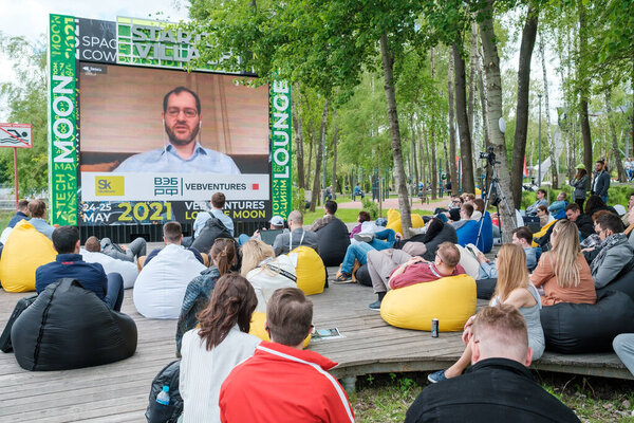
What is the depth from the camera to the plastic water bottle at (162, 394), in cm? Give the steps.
Edges: (164, 385), (164, 405)
Real size across the view ≈ 11.1 cm
Size in the image = 405 - 385 = 20 px
Focal length ≈ 520 px
Distance from the camera = focal length * real size / size in the image = 520 * 11.1 / 20 = 288.6 cm
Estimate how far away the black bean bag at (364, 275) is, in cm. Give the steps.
Edges: (361, 265), (367, 286)
Real size across the view ≈ 33.0 cm
Size in the image = sqrt((367 - 361)^2 + (286 - 265)^2) = 22 px
Distance from the camera = focal length * real size / size in the image = 520 * 33.0 / 22 = 780.0 cm
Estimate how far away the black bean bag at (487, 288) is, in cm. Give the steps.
Edges: (486, 278), (486, 300)
Real size across the view ≈ 26.8 cm
Size in the image = 300 - 278 = 22 px
Distance from the camera = focal length * real size / size in the image = 520 * 26.8 / 22 = 633.5 cm
